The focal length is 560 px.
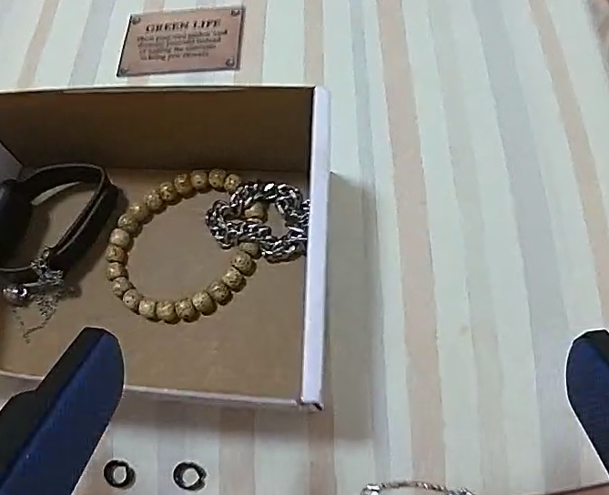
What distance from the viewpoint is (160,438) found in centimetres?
23.8

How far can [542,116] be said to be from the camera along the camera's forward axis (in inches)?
11.03

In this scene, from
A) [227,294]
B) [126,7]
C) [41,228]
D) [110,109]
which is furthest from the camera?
[126,7]

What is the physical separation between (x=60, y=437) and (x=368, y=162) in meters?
0.22

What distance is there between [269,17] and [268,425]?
225 mm

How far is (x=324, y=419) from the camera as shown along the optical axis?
0.778 feet

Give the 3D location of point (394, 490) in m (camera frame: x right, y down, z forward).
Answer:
(0.037, 0.106, 0.225)

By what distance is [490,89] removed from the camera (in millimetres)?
287

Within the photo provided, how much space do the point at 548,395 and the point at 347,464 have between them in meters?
0.10

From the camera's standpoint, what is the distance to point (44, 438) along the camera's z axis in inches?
3.13

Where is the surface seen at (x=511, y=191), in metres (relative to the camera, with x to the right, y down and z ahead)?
(0.103, -0.027, 0.267)

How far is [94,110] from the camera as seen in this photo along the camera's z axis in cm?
23.0

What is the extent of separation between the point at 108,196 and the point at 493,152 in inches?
7.68

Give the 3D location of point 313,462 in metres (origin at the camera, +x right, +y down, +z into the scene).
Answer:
(0.003, 0.093, 0.231)

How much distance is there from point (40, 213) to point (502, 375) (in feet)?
0.80

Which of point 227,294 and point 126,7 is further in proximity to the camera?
point 126,7

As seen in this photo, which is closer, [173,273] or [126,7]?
[173,273]

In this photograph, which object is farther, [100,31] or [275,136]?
[100,31]

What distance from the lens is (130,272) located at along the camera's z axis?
0.26 meters

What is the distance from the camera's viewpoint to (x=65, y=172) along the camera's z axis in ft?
0.87

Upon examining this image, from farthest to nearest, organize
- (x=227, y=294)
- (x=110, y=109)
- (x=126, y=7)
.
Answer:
(x=126, y=7) → (x=227, y=294) → (x=110, y=109)

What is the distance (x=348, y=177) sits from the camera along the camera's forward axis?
274 millimetres

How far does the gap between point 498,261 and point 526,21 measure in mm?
157
